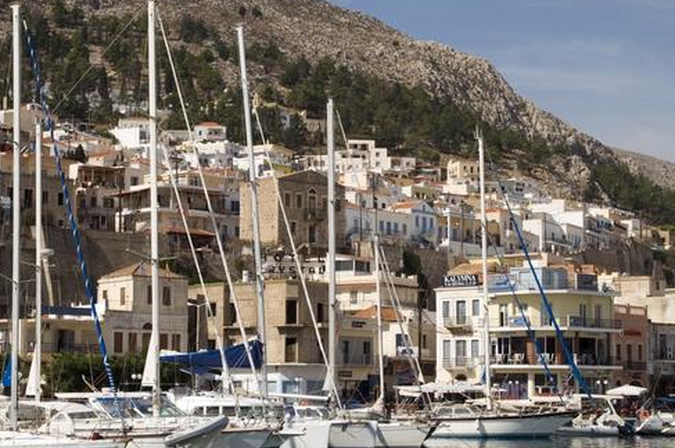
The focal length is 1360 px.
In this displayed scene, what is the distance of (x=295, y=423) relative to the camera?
149 feet

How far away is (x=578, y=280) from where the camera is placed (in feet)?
262

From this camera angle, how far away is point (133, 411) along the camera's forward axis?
41.7 metres

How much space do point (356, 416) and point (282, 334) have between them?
22.6 m

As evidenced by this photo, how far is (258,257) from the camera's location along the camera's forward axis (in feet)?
157

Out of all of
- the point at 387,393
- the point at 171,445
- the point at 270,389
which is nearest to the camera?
the point at 171,445

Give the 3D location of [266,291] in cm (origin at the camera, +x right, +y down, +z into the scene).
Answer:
(-374, 360, 7183)

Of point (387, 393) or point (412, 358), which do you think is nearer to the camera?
point (412, 358)

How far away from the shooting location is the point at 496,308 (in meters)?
79.9

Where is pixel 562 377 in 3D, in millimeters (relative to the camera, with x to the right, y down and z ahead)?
(12694, 8711, 77186)

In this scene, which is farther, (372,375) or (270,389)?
(372,375)

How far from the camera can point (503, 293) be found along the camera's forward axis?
7915 centimetres

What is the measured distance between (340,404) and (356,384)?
25055 mm

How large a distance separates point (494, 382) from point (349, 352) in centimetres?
860

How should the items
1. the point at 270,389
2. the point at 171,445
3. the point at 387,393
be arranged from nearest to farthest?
the point at 171,445 < the point at 270,389 < the point at 387,393

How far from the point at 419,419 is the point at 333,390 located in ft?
17.1

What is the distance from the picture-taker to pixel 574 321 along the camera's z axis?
7888 cm

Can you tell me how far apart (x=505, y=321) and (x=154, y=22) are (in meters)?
40.8

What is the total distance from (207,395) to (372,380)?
31.0m

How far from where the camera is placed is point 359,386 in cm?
7574

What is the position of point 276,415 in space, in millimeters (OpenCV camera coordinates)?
(-2065, 6486, 45871)

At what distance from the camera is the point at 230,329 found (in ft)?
251
